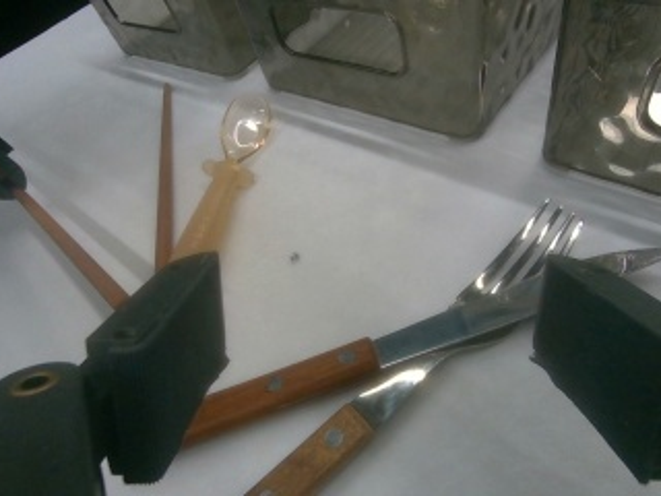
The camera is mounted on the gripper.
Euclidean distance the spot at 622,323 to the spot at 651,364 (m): 0.007
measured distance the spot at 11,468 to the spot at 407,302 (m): 0.145
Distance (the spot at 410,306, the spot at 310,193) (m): 0.084
